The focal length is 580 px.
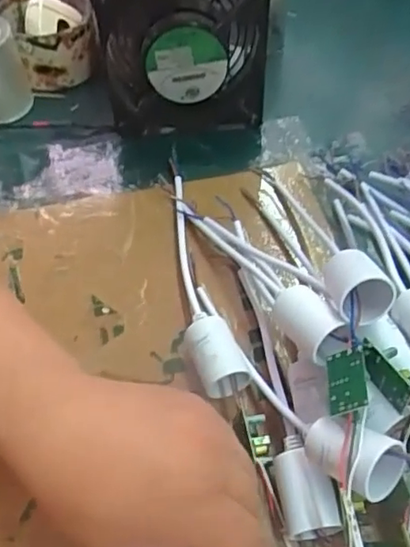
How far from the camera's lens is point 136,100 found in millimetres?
494

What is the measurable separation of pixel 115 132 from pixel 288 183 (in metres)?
0.15

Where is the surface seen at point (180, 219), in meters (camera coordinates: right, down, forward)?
(-0.018, -0.037, 0.432)

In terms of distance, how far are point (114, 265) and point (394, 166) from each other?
0.23 m

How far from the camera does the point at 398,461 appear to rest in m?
0.27

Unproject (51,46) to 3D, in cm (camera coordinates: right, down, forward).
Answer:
(-12.6, -18.3, 51.7)

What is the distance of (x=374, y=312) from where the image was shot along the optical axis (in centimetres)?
29.9

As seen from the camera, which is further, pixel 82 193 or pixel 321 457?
pixel 82 193

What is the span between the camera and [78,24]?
524 millimetres

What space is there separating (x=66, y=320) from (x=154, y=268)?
0.07m

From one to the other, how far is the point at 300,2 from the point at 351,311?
1.465 ft

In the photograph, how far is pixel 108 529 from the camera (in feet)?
0.77

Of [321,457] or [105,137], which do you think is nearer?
[321,457]

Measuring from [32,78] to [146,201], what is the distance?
173 millimetres

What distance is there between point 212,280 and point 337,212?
0.11 metres

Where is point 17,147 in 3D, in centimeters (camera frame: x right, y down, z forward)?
(-15.7, -10.2, 51.2)

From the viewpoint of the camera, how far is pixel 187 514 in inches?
8.91

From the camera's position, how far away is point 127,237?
1.419 ft

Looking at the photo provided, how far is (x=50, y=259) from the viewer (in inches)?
16.60

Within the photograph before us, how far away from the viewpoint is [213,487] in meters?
0.23
